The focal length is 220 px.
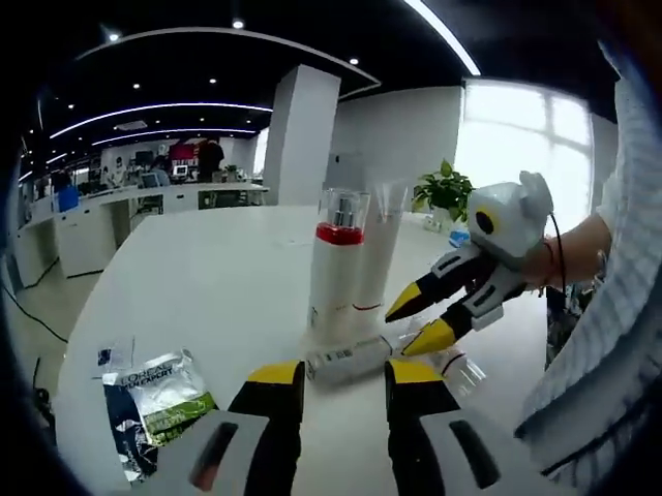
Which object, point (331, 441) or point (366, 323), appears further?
point (366, 323)

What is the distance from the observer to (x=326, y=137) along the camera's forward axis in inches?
96.89

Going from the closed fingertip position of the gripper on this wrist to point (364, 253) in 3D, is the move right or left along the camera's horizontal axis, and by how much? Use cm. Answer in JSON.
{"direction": "right", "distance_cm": 2.8}

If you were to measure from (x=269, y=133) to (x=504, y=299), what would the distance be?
307.7cm

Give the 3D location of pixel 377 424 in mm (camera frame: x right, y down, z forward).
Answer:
(31, 139, 146)

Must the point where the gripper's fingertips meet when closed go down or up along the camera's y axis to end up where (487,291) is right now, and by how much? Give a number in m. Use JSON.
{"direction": "up", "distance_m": 0.023}

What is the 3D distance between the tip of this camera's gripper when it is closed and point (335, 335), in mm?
110

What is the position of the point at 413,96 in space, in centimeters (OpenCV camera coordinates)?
(99.7, -224.3, 223.4)

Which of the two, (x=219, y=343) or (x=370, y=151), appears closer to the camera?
(x=219, y=343)

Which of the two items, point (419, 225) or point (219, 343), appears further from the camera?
point (419, 225)

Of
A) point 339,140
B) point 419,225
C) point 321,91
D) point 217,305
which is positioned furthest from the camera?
point 339,140

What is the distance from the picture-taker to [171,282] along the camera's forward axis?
11.01 inches

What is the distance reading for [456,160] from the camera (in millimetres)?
2021

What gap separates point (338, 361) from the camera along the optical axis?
18.0cm

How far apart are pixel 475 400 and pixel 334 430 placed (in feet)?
0.497

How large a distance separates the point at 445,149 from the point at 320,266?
261.4 centimetres

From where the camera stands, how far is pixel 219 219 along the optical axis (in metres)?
0.678

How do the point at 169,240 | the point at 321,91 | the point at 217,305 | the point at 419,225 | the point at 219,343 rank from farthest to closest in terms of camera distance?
the point at 321,91 > the point at 419,225 > the point at 169,240 > the point at 217,305 > the point at 219,343

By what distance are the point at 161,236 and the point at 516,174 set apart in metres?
2.636

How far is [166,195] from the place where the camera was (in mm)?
1532

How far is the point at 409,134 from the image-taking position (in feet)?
7.895

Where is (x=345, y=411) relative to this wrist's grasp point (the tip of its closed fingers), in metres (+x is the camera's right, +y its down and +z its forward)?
(0.008, 0.081, 0.033)

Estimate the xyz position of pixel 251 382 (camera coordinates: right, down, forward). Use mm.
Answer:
(-37, 51, 76)

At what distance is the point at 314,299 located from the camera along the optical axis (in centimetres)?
22.4

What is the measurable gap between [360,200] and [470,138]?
2545 millimetres

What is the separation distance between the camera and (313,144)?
94.45 inches

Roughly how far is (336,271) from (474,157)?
248.6cm
